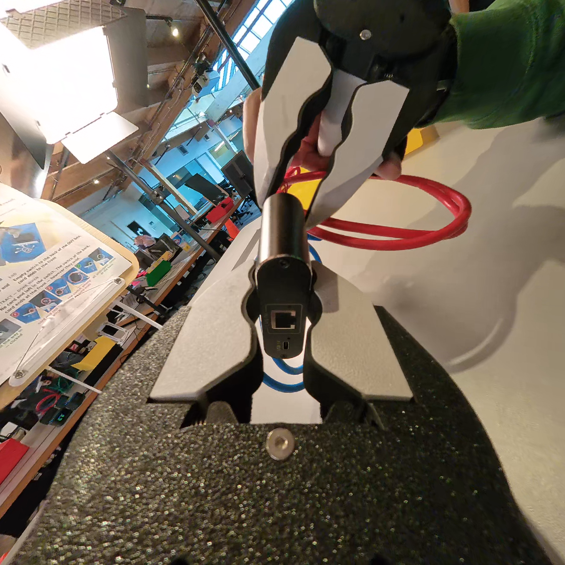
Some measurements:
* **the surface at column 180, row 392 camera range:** 6.3 cm
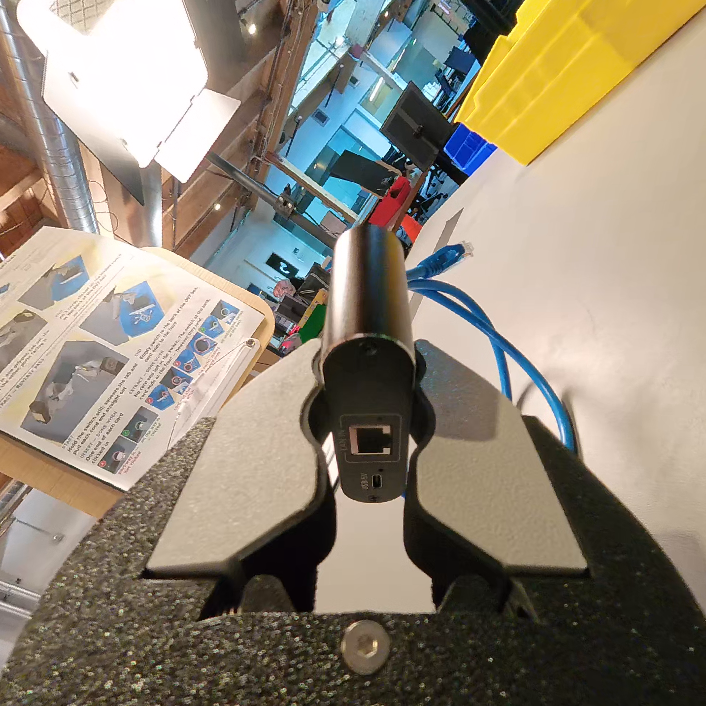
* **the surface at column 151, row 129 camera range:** 68.2 cm
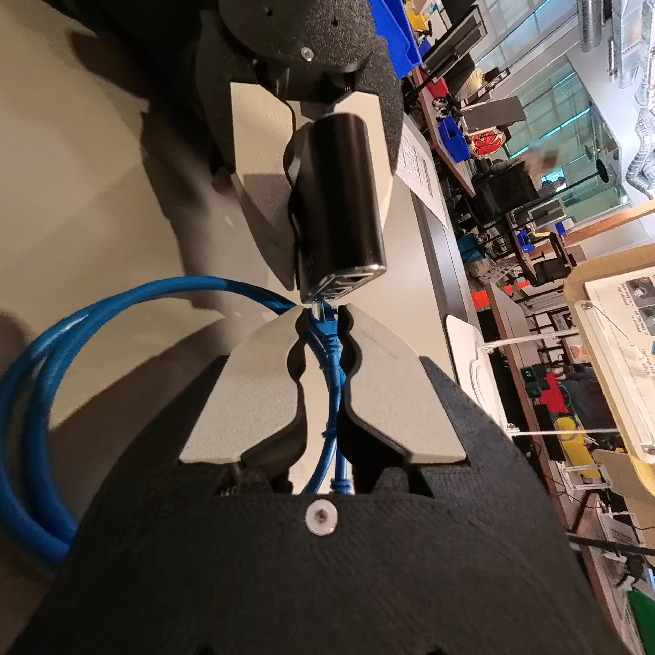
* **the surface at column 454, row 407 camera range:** 7.6 cm
